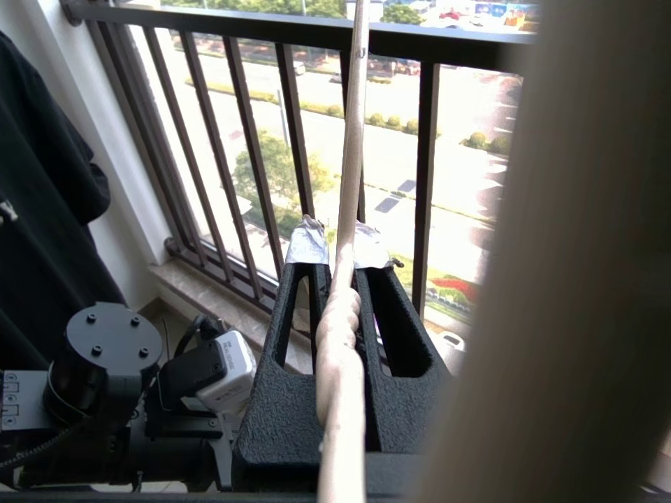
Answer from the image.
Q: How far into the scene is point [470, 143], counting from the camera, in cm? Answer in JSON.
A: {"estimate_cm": 67.1}
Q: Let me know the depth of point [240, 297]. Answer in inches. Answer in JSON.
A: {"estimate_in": 57.1}
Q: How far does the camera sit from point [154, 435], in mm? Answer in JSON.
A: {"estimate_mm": 314}
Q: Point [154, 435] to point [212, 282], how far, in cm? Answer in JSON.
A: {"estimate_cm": 123.6}
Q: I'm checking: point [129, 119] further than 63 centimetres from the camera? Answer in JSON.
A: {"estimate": true}
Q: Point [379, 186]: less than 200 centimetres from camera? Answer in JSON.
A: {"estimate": true}
